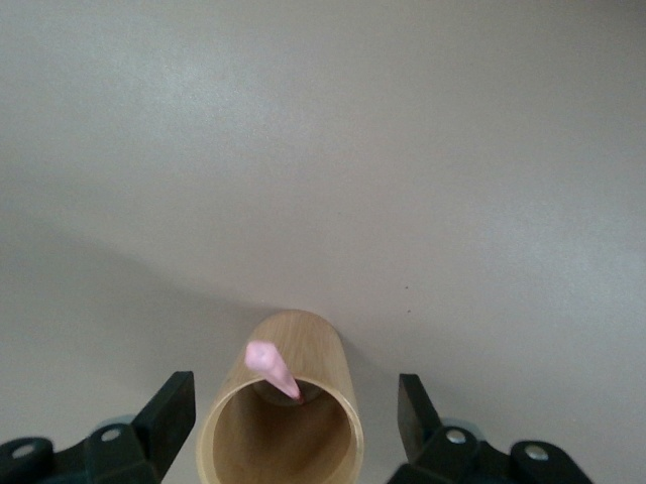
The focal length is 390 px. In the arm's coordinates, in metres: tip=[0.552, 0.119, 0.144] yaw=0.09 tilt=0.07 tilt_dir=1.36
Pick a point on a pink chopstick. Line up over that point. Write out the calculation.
Pink chopstick: at (272, 368)
Where the gripper would land: (302, 360)
Gap right in the picture ≈ -0.005 m
Gap up in the picture ≈ 0.029 m (measured parallel to the ground, though from here the point appears below the landing spot)
Picture right, in the arm's axes = (cos(yaw), sin(yaw)) = (cos(0.09), sin(0.09)) = (0.996, 0.090)
Picture up, in the arm's axes = (-sin(yaw), cos(yaw)) = (-0.090, 0.996)
Move = gap right × picture right + gap up × picture up = -0.005 × (0.996, 0.090) + 0.029 × (-0.090, 0.996) = (-0.008, 0.028) m
Target = tip + move = (0.552, 0.119) + (-0.008, 0.028) = (0.544, 0.147) m
Length of the move = √((-0.008)² + 0.028²) = 0.029 m
Lined up already (within 0.02 m)? 0.029 ≥ 0.02, so no
